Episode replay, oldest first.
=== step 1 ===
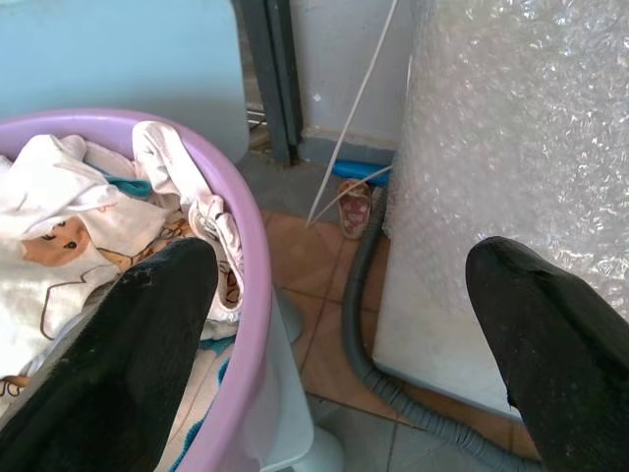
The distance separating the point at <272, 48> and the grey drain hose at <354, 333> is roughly 60.5 cm.
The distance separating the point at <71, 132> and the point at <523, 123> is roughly 31.2 cm.
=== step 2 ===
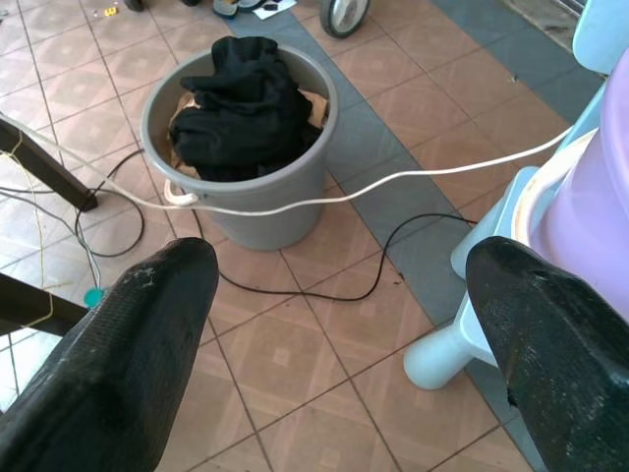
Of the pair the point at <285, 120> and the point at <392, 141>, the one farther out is the point at <392, 141>.
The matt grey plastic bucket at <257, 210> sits 67.2 cm from the camera.
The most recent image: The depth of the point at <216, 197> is 60.8 cm.
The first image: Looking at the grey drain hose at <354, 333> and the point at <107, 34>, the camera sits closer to the point at <107, 34>.
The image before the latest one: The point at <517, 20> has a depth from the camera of 16.1 cm.
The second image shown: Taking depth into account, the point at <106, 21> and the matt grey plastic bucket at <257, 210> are 98.4 cm apart.
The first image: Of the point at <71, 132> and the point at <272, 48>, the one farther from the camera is the point at <272, 48>.
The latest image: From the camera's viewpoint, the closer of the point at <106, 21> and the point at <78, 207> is the point at <78, 207>.
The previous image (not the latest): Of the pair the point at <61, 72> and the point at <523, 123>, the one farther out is the point at <61, 72>.
